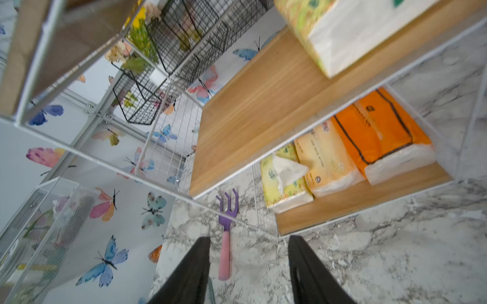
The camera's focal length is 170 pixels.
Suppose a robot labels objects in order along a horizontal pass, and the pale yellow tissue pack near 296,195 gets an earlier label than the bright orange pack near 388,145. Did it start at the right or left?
left
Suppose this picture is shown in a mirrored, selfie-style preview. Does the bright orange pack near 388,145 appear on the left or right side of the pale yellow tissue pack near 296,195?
left
